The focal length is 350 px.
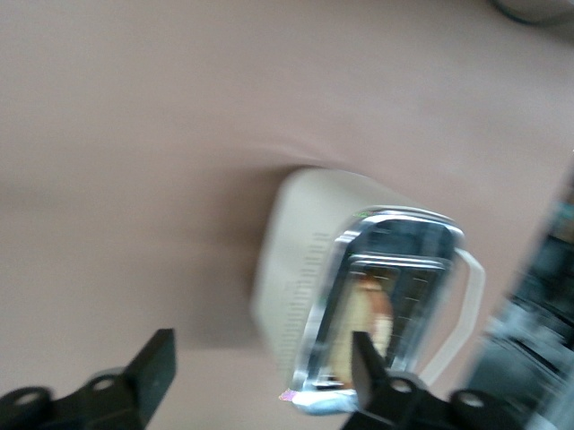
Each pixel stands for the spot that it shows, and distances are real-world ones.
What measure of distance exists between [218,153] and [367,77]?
216 mm

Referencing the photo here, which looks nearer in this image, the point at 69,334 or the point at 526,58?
the point at 69,334

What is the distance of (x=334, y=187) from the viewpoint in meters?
0.382

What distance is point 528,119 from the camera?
1.858 feet

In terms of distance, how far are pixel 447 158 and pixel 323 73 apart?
0.815 ft

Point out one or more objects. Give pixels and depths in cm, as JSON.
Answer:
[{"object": "bread", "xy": [371, 314], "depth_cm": 32.6}, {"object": "cream toaster", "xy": [309, 268], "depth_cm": 35.5}]

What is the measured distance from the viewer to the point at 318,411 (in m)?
0.372

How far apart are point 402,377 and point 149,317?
431 millimetres

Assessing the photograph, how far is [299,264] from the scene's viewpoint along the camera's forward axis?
379 millimetres

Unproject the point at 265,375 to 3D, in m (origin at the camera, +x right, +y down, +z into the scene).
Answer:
(-0.039, 0.266, 0.576)

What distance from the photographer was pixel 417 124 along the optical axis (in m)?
0.500

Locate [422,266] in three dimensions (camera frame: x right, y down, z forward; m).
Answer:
(0.134, 0.050, 0.347)

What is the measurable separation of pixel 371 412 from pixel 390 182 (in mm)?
461

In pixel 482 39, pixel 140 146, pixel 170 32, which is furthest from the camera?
pixel 482 39

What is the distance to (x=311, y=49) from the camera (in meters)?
0.414

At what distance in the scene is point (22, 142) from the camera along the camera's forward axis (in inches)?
13.87

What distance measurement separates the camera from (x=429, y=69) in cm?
47.5

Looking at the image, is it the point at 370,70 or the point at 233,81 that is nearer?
the point at 233,81
